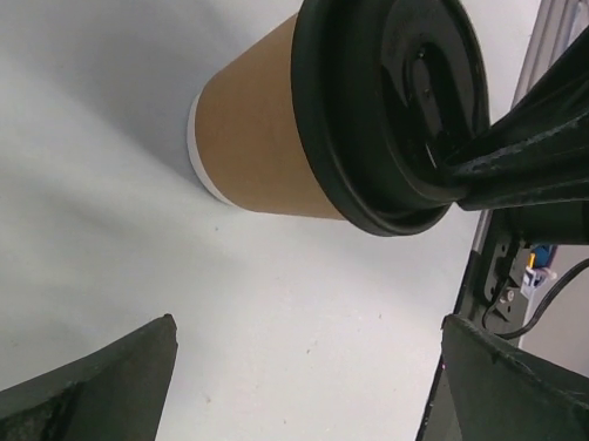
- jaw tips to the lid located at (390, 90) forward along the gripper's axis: 3.8 cm
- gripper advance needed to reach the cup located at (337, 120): 3.2 cm
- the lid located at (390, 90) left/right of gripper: right
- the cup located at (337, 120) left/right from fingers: right: 0.9 cm
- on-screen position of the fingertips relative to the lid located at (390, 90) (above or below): below
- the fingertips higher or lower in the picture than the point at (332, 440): higher
